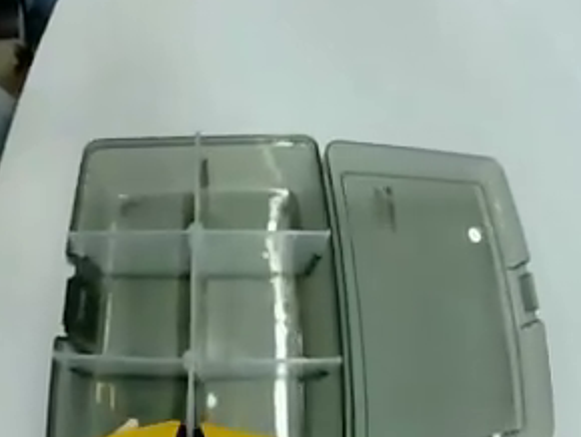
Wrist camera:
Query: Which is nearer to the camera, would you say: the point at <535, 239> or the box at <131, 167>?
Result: It looks like the box at <131, 167> is nearer.
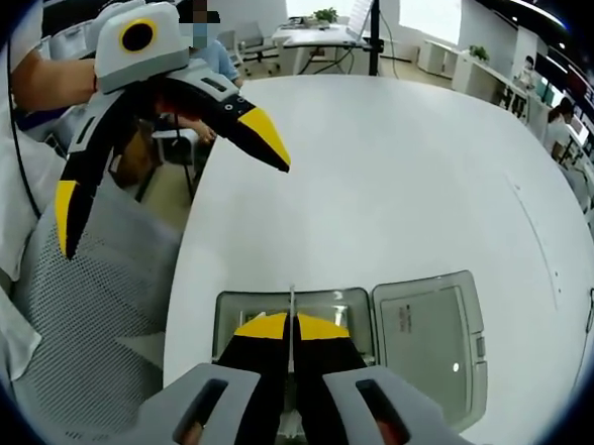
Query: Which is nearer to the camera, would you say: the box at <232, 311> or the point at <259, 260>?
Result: It looks like the box at <232, 311> is nearer.
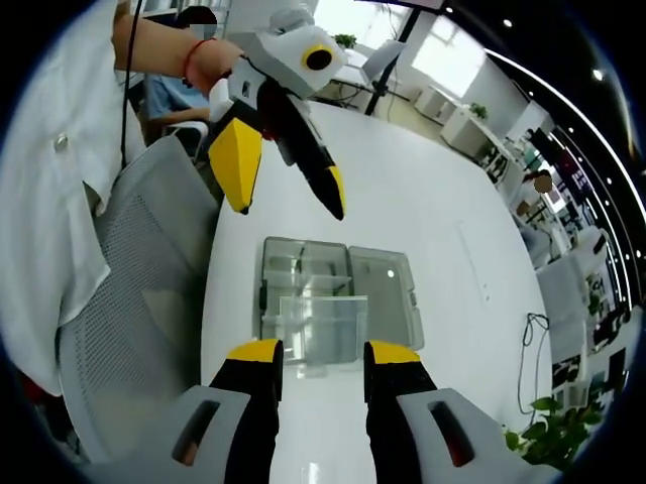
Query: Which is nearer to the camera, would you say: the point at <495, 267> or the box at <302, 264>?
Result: It looks like the box at <302, 264> is nearer.
